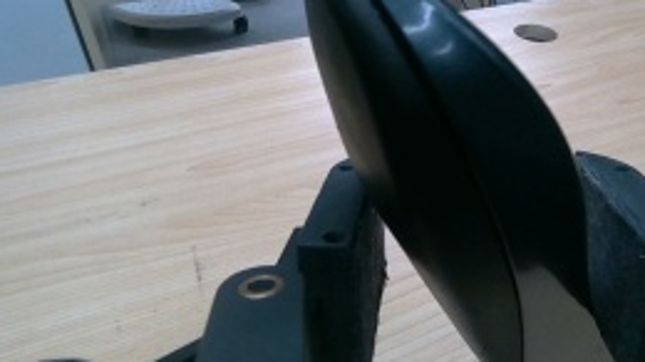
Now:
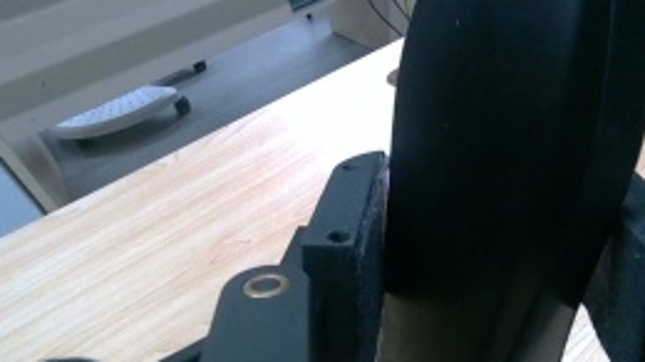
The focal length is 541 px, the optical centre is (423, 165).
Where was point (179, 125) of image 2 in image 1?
[233, 41]
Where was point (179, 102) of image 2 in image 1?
[239, 20]
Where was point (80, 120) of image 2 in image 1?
[143, 7]
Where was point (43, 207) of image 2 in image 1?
[97, 75]
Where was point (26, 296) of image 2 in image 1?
[174, 114]
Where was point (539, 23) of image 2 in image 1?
moved
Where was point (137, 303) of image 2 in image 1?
[283, 145]
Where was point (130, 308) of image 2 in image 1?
[276, 147]
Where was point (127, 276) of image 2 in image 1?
[272, 122]
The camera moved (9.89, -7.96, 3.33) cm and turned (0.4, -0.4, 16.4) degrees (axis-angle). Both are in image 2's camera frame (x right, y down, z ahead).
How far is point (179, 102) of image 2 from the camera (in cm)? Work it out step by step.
In image 1: (239, 20)
Lens distortion: small
Corrected for the turn = (239, 20) rotated by (-0.4, 0.4, -16.4) degrees = (211, 81)
Shift in x = 211 - 179 = 32 px
Pixels from centre = 211 - 423 = -212 px
Depth = (focal length × move right - pixels from centre × move ahead) / shift = (541 × 9.89 - (-212) × 3.33) / 32 = (5350.49 - (-705.96)) / 32 = 6056.45 / 32 = 189.3 cm
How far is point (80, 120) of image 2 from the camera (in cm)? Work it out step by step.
In image 1: (143, 7)
Lens distortion: small
Corrected for the turn = (143, 7) rotated by (-0.4, 0.4, -16.4) degrees = (116, 96)
Shift in x = 116 - 80 = 36 px
Pixels from centre = 116 - 423 = -307 px
Depth = (focal length × move right - pixels from centre × move ahead) / shift = (541 × 9.89 - (-307) × 3.33) / 36 = (5350.49 - (-1022.31)) / 36 = 6372.8 / 36 = 177.0 cm
